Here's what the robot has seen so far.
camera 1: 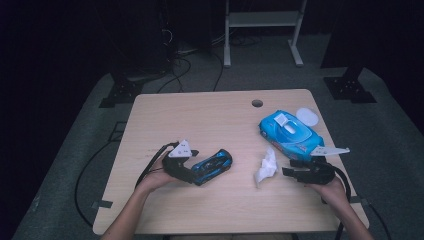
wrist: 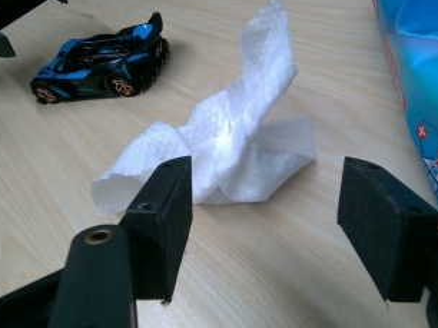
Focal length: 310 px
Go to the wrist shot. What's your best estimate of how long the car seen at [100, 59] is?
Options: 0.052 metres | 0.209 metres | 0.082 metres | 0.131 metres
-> 0.131 metres
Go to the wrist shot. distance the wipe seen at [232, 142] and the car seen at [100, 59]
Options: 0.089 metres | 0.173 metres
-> 0.173 metres
